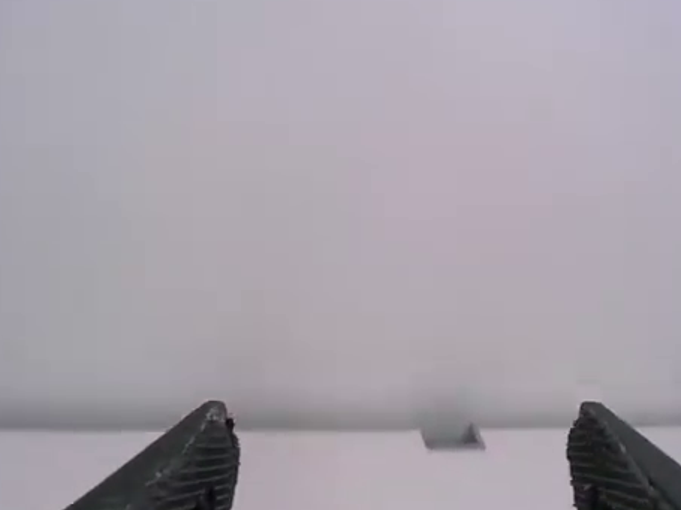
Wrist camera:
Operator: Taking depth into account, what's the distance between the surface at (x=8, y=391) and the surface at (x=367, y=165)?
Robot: It's about 389 millimetres.
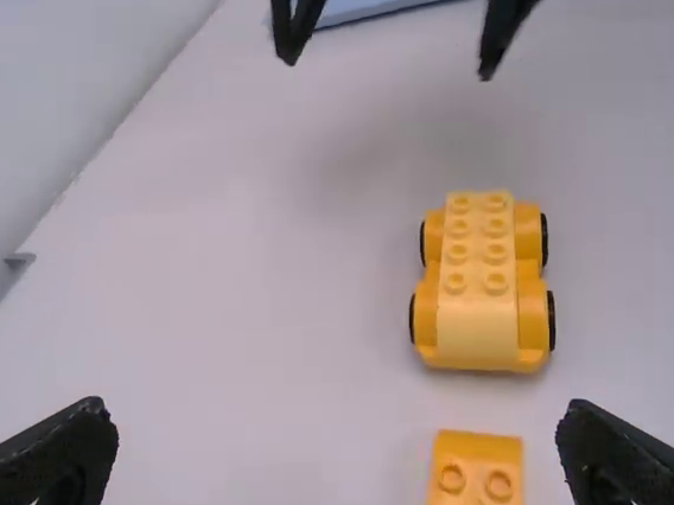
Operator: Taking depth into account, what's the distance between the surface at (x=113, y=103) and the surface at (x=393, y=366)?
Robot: It's about 487 millimetres.
